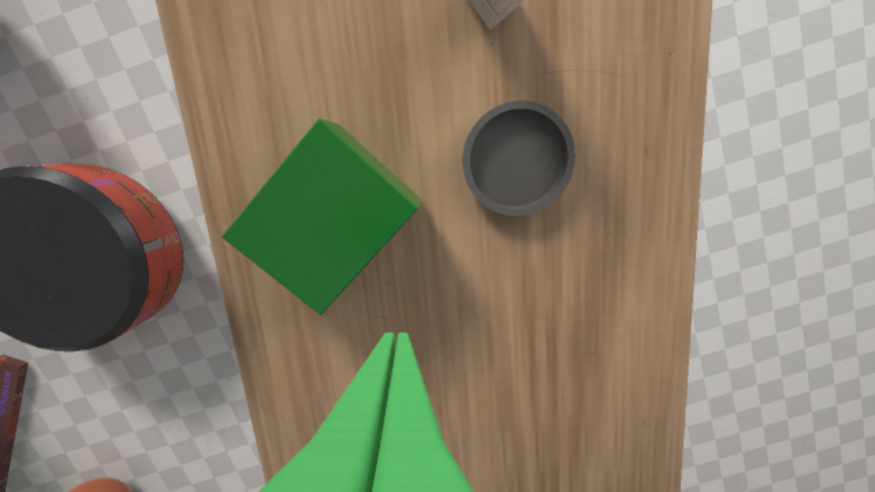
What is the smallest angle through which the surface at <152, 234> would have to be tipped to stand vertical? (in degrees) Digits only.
0

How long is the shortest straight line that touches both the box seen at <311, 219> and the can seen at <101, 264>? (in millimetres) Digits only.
39

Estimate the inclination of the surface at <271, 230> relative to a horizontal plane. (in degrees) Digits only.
0

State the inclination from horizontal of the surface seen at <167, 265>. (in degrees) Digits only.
90

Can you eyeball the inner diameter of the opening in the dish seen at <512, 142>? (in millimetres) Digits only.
47

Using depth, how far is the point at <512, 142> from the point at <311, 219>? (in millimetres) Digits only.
102

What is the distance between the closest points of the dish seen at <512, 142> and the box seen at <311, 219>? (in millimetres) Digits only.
24

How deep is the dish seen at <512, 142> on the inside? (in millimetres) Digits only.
7

